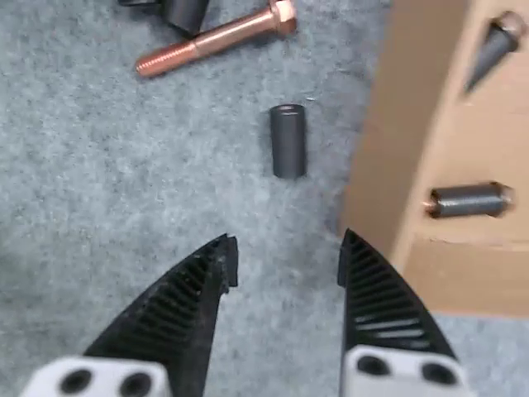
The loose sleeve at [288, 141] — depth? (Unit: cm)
The depth is 18.6 centimeters.
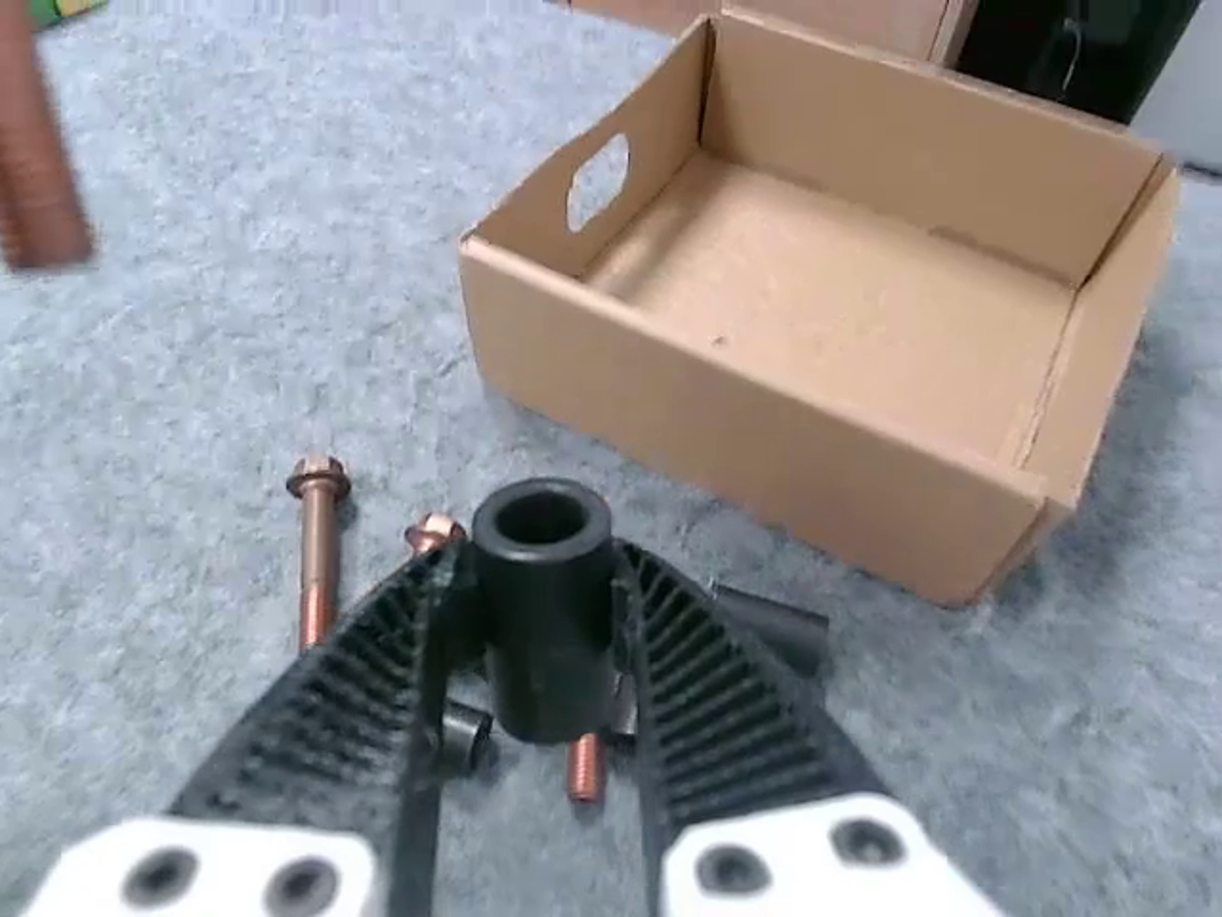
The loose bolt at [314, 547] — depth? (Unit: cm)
The depth is 27.8 centimeters.
